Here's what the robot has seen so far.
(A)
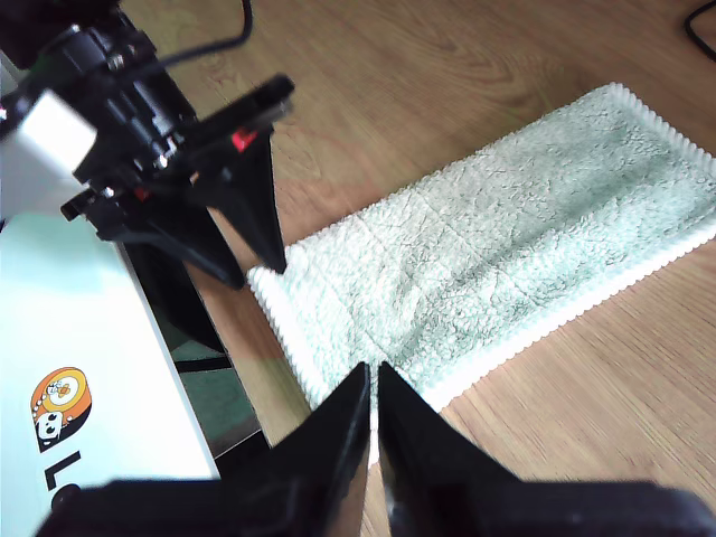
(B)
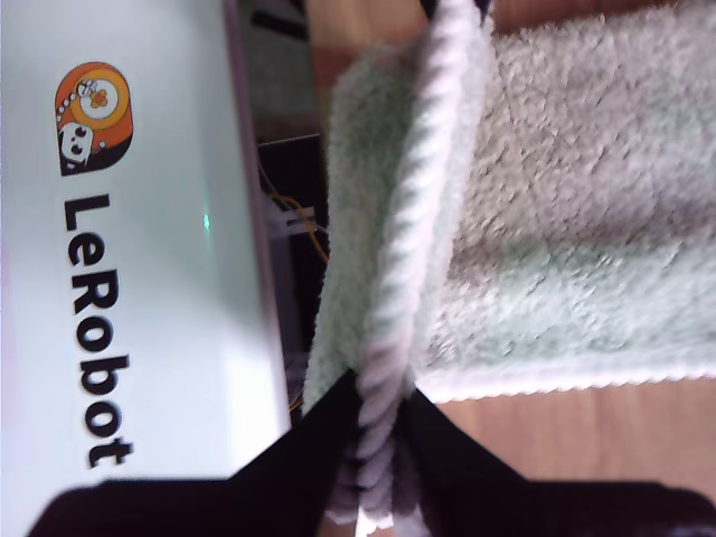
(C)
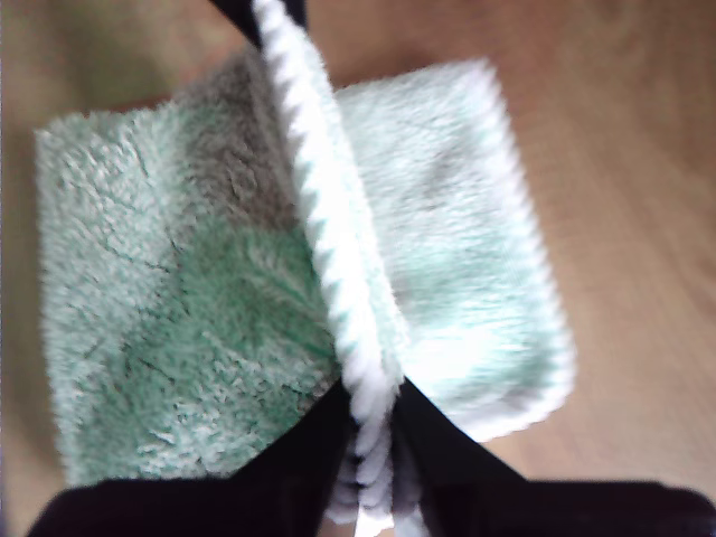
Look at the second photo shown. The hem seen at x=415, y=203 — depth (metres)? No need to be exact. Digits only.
0.10
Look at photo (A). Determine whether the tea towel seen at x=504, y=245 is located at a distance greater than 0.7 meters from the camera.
No
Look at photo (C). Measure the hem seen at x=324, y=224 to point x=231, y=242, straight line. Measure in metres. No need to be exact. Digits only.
0.05
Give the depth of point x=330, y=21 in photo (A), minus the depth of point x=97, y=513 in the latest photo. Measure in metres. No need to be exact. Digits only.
0.44
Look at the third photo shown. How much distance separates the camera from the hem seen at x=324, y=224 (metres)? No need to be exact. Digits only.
0.11
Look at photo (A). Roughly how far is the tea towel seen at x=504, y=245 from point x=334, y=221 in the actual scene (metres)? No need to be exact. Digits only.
0.11
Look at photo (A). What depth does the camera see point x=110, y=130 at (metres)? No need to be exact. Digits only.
0.24
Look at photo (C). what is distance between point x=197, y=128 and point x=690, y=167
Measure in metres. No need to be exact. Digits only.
0.19
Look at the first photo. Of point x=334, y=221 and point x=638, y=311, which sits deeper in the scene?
point x=334, y=221
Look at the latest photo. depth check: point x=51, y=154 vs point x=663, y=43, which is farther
point x=663, y=43
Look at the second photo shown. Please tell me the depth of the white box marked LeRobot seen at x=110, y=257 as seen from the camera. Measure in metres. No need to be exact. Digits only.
0.21
